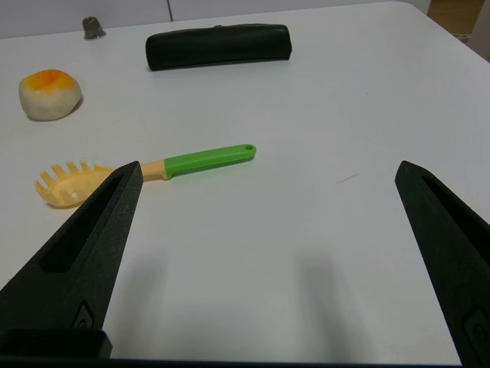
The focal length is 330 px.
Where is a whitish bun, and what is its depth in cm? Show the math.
Location: (49, 94)
Edges: (21, 104), (78, 85)
Span in pixels = √((78 - 21)² + (104 - 85)²) = 60 px
Real span ≈ 6.6 cm
Depth = focal length × real span / span in pixels = 330 × 6.6 / 60 = 36.3 cm
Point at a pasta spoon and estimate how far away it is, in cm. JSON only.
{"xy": [205, 159], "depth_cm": 29.8}
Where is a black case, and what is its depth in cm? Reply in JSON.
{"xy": [218, 45], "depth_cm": 43.3}
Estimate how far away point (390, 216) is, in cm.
25.5
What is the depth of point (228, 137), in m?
0.337
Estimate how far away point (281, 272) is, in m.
0.227
